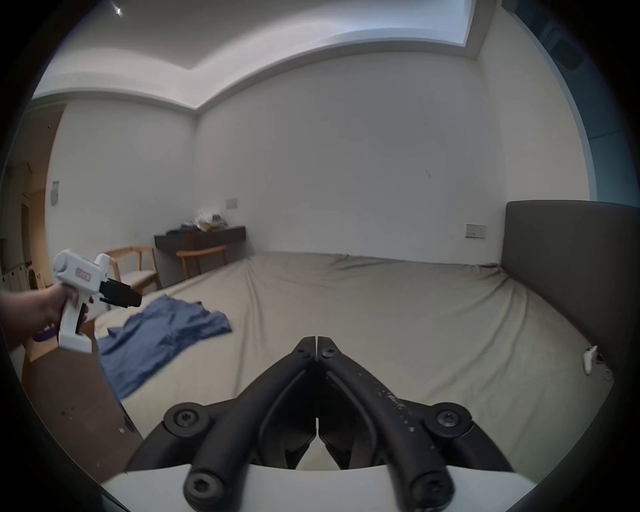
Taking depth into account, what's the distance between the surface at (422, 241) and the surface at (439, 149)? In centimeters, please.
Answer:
71.7
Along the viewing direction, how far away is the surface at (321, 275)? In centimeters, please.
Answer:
106.5
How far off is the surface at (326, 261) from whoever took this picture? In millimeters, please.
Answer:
1370
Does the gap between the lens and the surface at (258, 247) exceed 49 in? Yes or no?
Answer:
yes
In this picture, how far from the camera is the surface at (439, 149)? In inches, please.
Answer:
41.9
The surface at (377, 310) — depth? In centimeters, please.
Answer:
66.9
